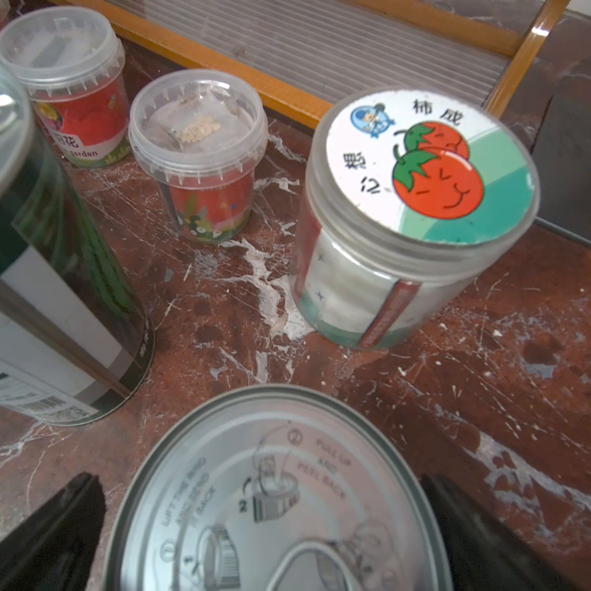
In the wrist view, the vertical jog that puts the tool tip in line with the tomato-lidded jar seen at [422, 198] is 0.065 m up.
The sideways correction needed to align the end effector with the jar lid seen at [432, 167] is 0.063 m right.
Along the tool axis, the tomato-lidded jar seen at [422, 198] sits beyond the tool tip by 0.056 m.
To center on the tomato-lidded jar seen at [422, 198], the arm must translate right.
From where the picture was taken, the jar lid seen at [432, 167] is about 0.123 m away.
